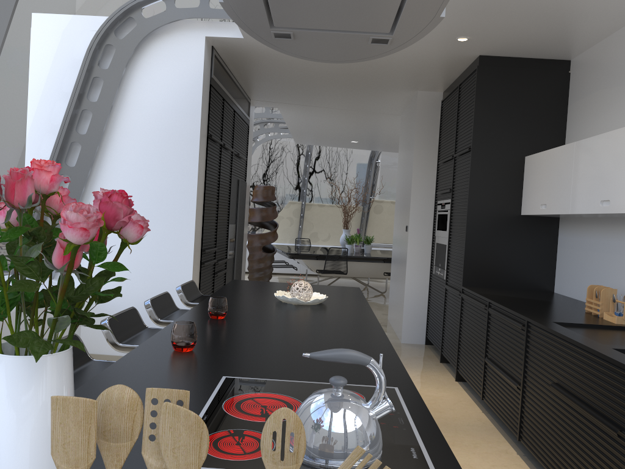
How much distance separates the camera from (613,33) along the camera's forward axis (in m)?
4.06

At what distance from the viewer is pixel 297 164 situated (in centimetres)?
1262

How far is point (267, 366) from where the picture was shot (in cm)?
190

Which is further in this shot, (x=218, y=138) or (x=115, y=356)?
(x=218, y=138)

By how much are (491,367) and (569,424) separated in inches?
48.2

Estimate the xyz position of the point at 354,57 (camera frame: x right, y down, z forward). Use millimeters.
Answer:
(143, -605, 1854)

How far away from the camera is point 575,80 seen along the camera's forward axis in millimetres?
4648

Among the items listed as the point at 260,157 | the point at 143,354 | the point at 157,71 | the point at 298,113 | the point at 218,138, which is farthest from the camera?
the point at 260,157

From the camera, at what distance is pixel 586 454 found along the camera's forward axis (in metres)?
2.52

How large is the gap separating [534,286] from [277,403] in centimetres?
389

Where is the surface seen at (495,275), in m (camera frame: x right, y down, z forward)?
(1.62, 0.37, 4.81)

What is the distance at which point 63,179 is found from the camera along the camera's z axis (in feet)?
2.86

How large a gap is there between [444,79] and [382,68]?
0.71 metres

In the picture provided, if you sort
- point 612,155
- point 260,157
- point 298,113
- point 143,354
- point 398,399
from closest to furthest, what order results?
1. point 398,399
2. point 143,354
3. point 612,155
4. point 298,113
5. point 260,157

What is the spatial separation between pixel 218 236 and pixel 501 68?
3.18 metres

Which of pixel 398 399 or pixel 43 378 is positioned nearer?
pixel 43 378

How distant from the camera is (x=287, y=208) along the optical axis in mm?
12863

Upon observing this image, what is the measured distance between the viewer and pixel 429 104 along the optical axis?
6.17 meters

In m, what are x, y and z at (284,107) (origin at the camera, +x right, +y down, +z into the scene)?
(-0.39, -1.78, 7.60)

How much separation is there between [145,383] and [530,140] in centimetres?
417

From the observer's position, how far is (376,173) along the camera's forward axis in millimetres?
12770

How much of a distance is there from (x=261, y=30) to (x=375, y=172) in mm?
11332

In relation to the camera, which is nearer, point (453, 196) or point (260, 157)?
point (453, 196)
